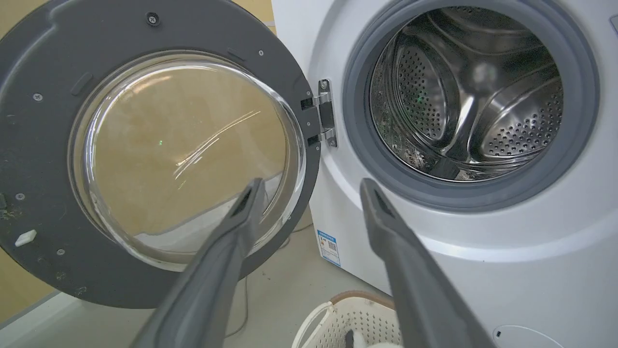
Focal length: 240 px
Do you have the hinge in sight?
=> Yes.
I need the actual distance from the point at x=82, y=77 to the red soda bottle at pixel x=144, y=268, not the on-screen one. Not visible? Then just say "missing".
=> missing
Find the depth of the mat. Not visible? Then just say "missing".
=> missing
